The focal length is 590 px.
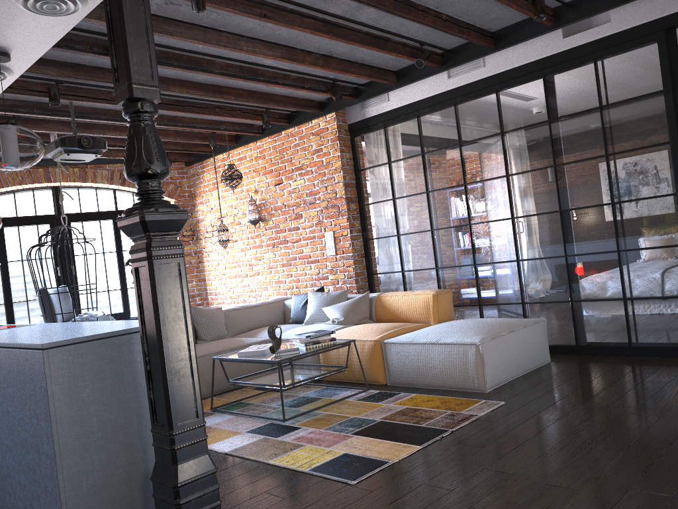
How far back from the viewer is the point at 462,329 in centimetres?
436

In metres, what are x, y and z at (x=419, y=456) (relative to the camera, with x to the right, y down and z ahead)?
(0.40, 0.98, 2.90)

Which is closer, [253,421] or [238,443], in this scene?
[238,443]

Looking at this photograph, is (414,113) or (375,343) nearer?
(375,343)

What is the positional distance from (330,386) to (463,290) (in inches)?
66.7

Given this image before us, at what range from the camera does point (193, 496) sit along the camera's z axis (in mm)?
2116

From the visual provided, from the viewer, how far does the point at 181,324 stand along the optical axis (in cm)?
217

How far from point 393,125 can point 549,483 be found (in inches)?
166

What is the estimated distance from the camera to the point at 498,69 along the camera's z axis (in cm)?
509

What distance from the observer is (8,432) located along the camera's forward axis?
2479 millimetres

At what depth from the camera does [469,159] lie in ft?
17.7

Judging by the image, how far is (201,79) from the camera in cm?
516

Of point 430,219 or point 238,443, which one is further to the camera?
point 430,219

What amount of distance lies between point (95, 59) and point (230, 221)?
11.3 ft

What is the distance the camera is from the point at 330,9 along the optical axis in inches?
159

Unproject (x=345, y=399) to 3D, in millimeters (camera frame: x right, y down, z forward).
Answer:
(45, 1002, 4178)

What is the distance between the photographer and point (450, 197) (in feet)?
18.3

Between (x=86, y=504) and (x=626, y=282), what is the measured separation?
4004mm

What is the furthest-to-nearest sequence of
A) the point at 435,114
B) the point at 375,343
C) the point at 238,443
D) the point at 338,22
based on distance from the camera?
the point at 435,114
the point at 375,343
the point at 338,22
the point at 238,443

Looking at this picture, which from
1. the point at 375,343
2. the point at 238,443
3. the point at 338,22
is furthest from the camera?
the point at 375,343

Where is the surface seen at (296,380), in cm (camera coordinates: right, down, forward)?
(-31, 87, 420)

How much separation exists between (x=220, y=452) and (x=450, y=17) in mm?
3447

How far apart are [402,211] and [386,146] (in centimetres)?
69
